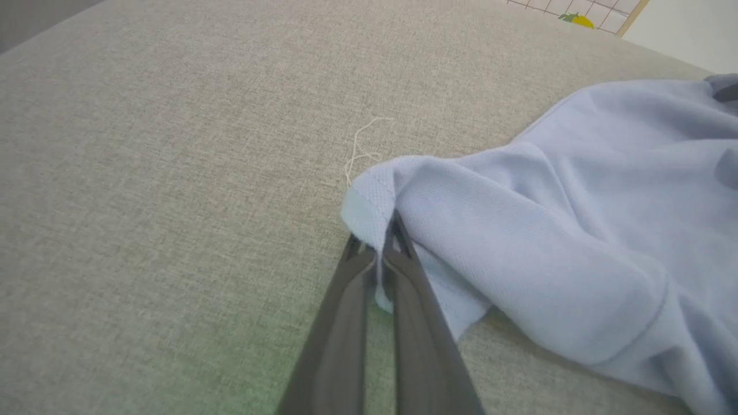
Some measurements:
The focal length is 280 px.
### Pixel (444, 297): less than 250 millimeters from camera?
Yes

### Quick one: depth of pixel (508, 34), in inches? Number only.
9.4

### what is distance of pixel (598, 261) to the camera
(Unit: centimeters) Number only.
10.5

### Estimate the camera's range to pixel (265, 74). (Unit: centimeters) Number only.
17.5

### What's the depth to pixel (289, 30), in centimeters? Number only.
20.7

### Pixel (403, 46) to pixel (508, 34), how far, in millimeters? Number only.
103

